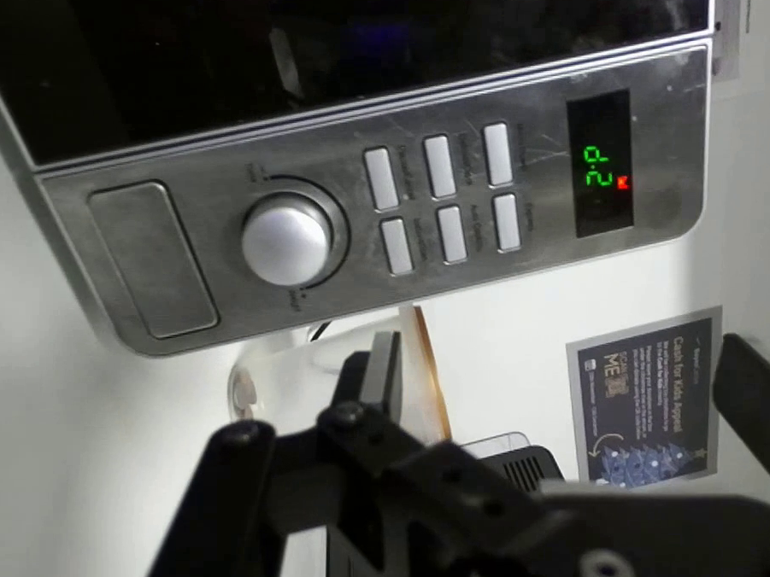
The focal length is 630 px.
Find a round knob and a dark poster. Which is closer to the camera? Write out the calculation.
Round knob: at (286, 239), depth ≈ 22.0 cm
Dark poster: at (643, 399), depth ≈ 95.4 cm
Depths: 22.0 < 95.4
Closer to the camera: round knob
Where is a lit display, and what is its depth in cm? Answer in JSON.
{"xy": [602, 161], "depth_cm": 23.8}
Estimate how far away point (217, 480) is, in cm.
9.4
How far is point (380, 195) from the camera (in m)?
0.229
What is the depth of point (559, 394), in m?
0.931
